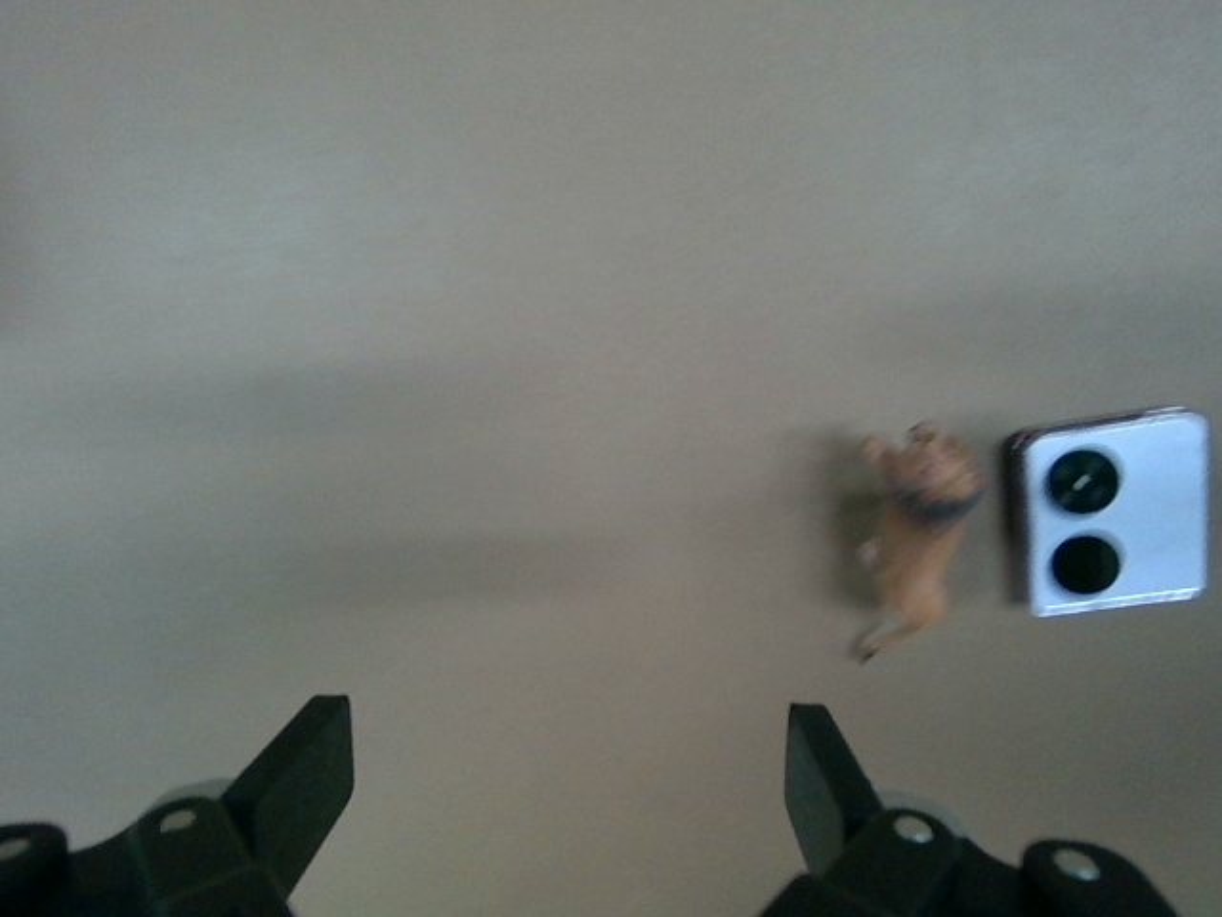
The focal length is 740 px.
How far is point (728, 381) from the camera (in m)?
0.340
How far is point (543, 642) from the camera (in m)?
0.383
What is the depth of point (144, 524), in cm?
38.8
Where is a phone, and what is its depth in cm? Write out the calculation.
Position in the image: (1104, 491)
Endpoints: (1102, 417), (1117, 606)
Size in the image = sqrt((1117 - 1102)**2 + (606 - 417)**2) = 190 px
Actual size ~ 8.6 cm
Distance = focal length * actual size / size in the image = 740 * 8.6 / 190 = 33.5 cm
